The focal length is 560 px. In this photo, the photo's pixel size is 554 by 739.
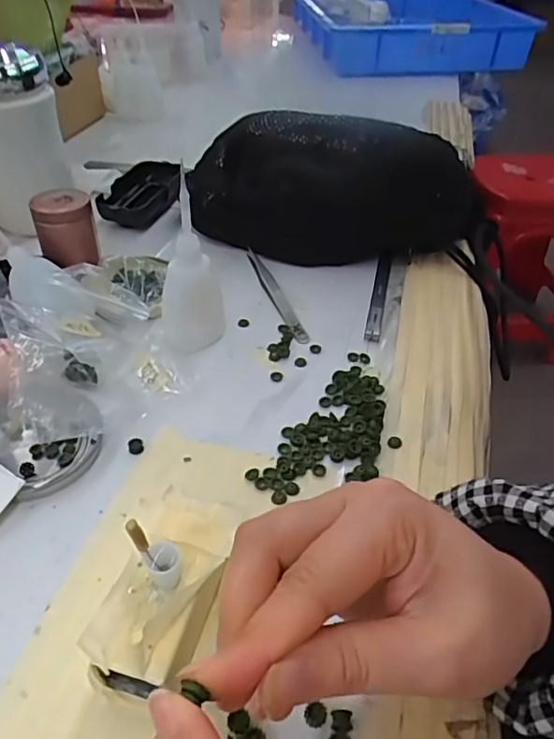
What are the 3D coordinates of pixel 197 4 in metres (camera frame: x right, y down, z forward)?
(-0.131, -0.604, 0.925)

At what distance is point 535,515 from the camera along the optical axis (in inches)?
9.12

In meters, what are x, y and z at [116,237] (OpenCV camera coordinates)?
(-0.154, -0.127, 0.535)

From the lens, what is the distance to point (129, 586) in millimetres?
232

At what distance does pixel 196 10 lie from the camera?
0.921 m

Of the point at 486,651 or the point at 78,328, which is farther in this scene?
the point at 78,328

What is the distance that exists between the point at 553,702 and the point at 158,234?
1.514 feet

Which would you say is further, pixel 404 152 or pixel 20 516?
pixel 404 152

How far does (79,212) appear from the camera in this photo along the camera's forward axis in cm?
42.5

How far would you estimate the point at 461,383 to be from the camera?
0.368 m

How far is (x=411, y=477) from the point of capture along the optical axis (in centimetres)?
31.5

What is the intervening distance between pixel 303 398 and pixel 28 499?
170mm

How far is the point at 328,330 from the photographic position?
1.356ft

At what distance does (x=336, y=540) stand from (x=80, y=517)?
0.565ft

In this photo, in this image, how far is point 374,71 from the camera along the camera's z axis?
3.219 feet

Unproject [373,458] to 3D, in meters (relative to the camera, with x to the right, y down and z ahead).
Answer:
(0.056, 0.052, 0.323)

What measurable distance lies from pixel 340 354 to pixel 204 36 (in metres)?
0.805

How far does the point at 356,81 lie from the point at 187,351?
83.7 centimetres

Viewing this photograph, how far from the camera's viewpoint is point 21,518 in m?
0.290

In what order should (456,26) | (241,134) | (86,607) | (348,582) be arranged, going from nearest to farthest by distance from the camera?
1. (348,582)
2. (86,607)
3. (241,134)
4. (456,26)

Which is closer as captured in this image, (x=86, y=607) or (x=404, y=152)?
(x=86, y=607)

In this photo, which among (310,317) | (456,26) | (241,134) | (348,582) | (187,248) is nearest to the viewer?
(348,582)

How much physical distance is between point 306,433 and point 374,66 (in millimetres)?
844
